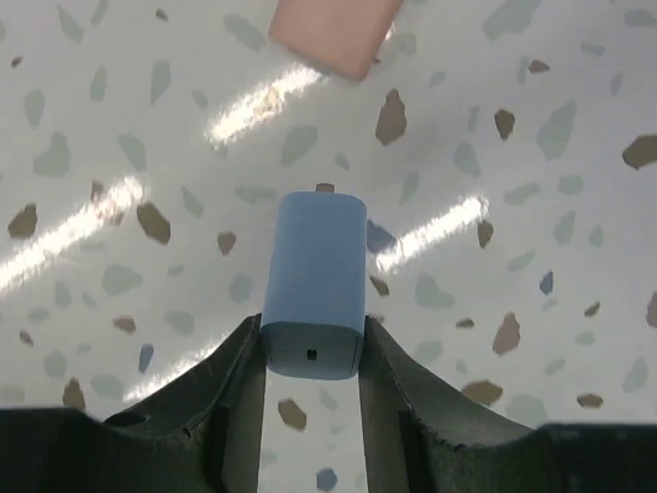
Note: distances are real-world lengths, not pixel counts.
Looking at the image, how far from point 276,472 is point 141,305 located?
0.12 metres

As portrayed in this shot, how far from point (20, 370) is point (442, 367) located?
0.707 feet

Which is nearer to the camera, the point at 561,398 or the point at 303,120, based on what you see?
the point at 303,120

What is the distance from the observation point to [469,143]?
21.7cm

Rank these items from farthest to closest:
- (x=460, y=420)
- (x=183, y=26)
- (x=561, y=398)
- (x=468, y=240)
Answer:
(x=561, y=398)
(x=468, y=240)
(x=183, y=26)
(x=460, y=420)

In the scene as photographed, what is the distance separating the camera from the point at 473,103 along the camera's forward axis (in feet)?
0.70

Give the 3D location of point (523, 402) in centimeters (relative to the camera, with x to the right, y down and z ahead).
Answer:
(10.1, 8.1, 25.1)

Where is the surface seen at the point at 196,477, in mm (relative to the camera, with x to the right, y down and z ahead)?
(-18, 32, 64)

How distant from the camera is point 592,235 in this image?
0.749 feet

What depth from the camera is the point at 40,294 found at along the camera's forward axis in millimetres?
229

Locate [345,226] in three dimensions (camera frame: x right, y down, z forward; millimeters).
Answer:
(5, -5, 134)

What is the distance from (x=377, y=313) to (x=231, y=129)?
109 mm

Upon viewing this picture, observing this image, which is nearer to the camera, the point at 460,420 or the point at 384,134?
the point at 460,420

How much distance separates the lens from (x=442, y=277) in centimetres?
23.2

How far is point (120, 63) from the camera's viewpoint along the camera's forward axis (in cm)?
20.4

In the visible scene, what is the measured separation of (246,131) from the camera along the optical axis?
21.3 cm

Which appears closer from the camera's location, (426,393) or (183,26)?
(426,393)

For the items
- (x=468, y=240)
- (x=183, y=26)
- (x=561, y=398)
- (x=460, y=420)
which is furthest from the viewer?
(x=561, y=398)

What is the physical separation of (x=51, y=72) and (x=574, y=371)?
0.28m

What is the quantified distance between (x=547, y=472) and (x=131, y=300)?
0.749 feet

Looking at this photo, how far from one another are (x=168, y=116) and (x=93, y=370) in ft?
0.43

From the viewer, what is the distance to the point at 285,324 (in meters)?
0.12

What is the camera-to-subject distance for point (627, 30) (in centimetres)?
20.6
